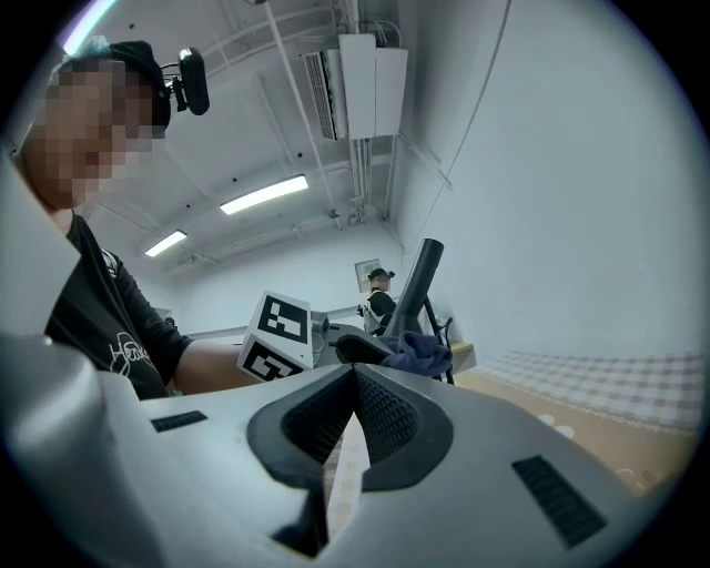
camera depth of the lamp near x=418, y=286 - 0.29 m
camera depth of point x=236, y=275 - 3.12 m
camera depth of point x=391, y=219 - 3.07 m
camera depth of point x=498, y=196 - 0.75 m
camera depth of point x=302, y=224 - 2.84 m
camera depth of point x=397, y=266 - 2.91 m
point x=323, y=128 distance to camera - 1.33 m
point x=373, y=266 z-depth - 2.95 m
